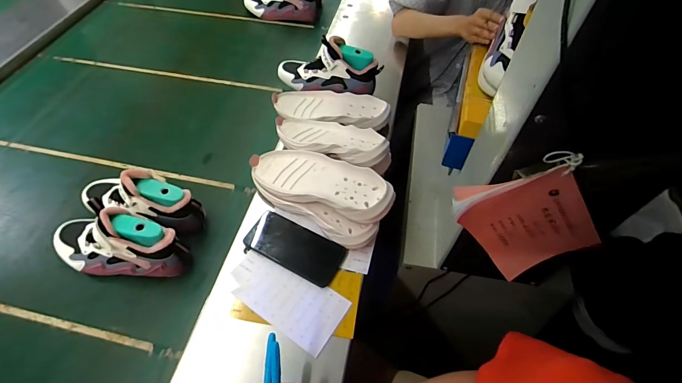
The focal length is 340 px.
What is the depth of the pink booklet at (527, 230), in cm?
41.3
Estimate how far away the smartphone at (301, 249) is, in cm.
58.5
